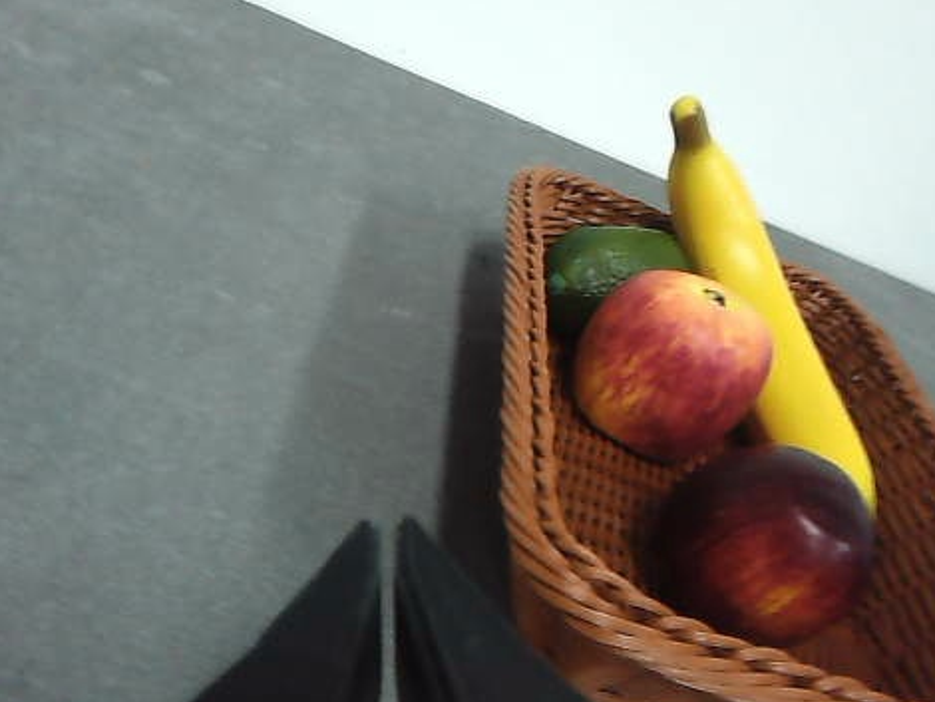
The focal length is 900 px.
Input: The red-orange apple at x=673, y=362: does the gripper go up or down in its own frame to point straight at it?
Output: down
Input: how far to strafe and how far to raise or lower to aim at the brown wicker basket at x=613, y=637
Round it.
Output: 5 centimeters to the right and 7 centimeters down
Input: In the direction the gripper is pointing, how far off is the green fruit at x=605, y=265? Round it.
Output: approx. 27 centimeters
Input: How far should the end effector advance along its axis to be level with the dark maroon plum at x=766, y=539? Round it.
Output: approx. 12 centimeters
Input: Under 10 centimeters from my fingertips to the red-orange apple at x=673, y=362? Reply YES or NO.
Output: NO
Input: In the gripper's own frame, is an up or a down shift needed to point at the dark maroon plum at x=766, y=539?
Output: down
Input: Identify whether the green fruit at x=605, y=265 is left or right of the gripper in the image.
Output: right
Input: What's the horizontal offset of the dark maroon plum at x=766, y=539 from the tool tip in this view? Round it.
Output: 11 centimeters to the right
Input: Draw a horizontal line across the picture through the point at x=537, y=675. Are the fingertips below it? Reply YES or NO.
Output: NO
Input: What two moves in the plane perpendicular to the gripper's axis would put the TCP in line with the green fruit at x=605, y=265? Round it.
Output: 9 centimeters to the right and 4 centimeters down
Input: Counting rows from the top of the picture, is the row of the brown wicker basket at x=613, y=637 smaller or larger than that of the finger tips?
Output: larger
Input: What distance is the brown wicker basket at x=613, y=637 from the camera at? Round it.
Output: approx. 21 centimeters
